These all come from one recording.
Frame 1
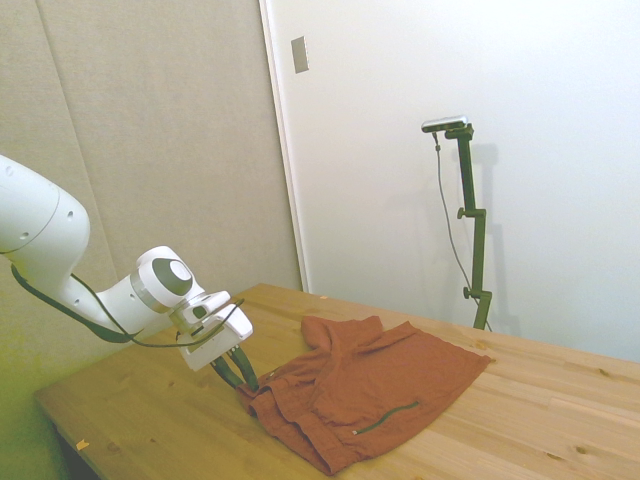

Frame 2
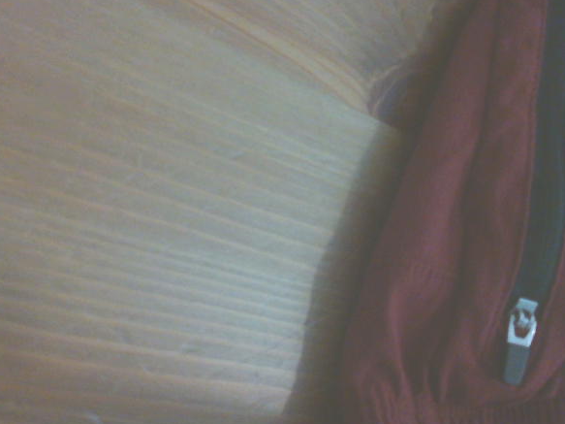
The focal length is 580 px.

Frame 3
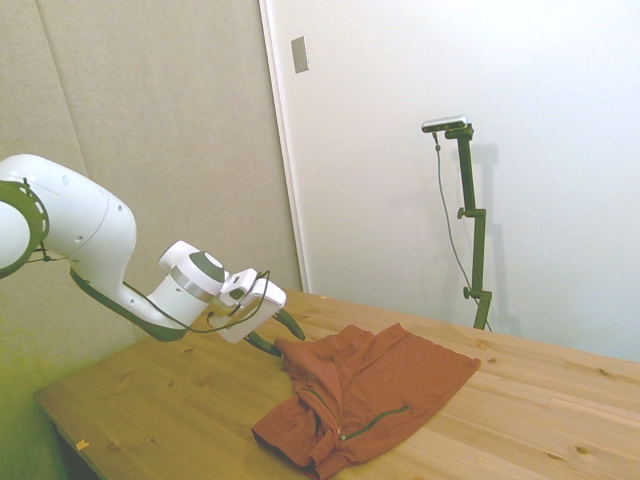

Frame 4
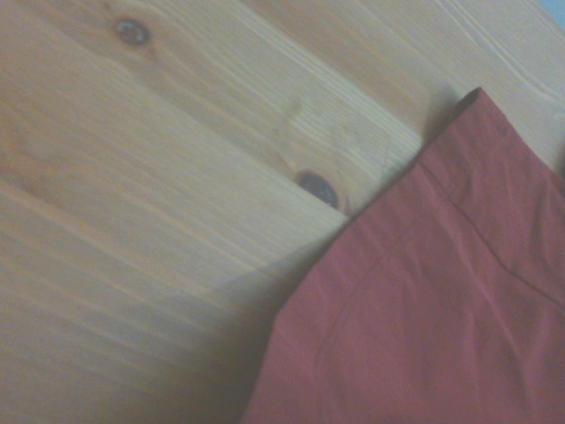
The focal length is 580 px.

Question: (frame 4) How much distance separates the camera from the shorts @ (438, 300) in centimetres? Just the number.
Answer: 22.8

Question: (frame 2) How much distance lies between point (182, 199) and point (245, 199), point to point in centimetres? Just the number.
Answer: 1.6

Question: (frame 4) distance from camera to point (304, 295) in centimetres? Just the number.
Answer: 18.8

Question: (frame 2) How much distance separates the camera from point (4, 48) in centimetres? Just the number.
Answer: 11.2

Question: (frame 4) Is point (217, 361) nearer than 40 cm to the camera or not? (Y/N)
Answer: Y

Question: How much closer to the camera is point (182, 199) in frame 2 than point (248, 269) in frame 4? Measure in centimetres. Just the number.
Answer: 5.0

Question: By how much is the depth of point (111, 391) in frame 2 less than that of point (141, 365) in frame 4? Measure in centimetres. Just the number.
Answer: 2.9

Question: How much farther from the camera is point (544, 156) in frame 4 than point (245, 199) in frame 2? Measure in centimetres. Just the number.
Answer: 18.4

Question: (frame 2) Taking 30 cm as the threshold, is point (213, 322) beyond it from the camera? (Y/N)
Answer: N

